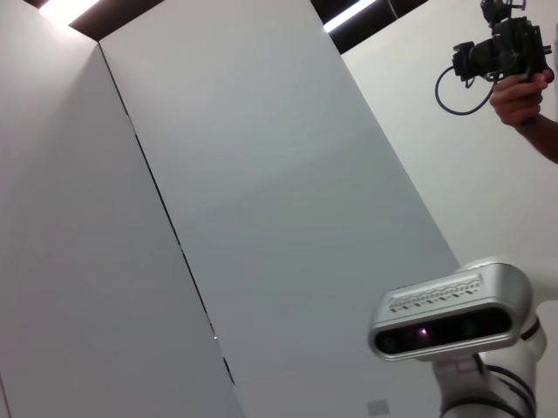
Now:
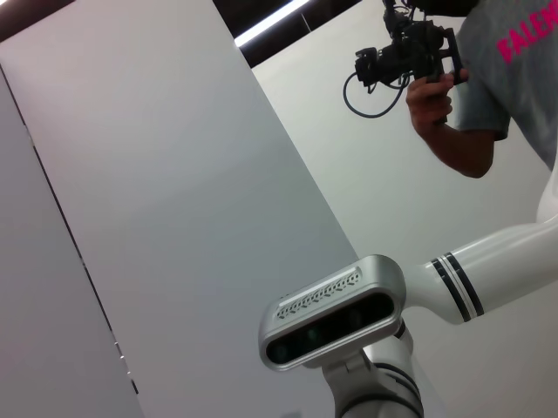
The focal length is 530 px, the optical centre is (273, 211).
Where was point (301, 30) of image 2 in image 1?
[387, 17]
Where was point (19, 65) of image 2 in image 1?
[123, 59]
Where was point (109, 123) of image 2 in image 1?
[204, 113]
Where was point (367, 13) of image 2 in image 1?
[458, 0]
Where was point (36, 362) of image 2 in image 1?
[138, 336]
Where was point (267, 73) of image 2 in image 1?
[352, 62]
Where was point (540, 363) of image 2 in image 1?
out of view
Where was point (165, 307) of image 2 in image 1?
[254, 291]
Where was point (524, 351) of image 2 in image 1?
out of view
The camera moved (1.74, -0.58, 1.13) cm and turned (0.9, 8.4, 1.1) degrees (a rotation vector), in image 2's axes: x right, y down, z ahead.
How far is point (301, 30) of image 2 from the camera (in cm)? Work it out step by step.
Match in image 1: (387, 17)
Lens distortion: small
Corrected for the turn = (387, 17) rotated by (-0.9, -8.4, -1.1) degrees = (304, 29)
Disparity in x = 304 - 301 = 3 px, too small to triangulate
Depth ≈ 398.4 cm
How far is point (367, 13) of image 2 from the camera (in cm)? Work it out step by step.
Match in image 1: (458, 0)
Lens distortion: small
Corrected for the turn = (458, 0) rotated by (-0.9, -8.4, -1.1) degrees = (370, 15)
Disparity in x = 370 - 367 = 3 px, too small to triangulate
Depth ≈ 261.2 cm
